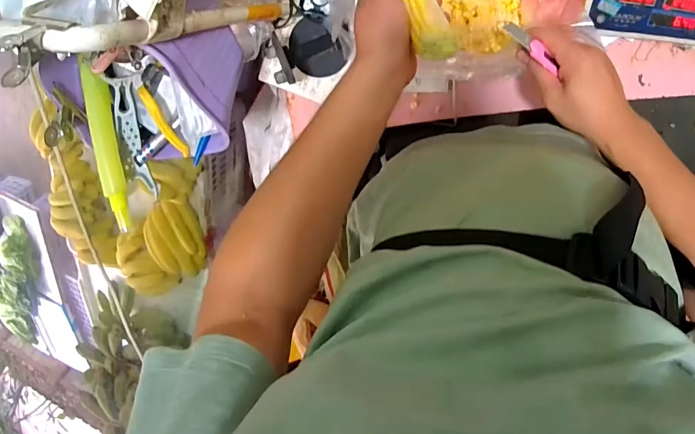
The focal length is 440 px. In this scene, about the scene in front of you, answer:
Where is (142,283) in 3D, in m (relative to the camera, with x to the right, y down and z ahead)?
(-0.619, 0.201, 1.192)

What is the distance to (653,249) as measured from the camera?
0.275 m

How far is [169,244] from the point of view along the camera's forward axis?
3.315 feet

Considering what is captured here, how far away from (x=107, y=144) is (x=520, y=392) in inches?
18.29

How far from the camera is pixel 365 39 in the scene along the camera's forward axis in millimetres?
392

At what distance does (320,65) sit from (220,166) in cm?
67.7

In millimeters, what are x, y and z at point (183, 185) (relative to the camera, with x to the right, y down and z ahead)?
(-374, -62, 938)

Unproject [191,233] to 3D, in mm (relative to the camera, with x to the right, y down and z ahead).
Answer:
(-389, 47, 1035)

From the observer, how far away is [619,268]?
237 millimetres

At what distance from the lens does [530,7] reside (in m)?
0.443

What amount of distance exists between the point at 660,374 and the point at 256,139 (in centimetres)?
94.4

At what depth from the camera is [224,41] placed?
42.5 cm

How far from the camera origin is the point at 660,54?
48.7 cm

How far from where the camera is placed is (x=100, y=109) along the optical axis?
0.435 m

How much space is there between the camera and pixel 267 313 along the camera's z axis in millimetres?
354
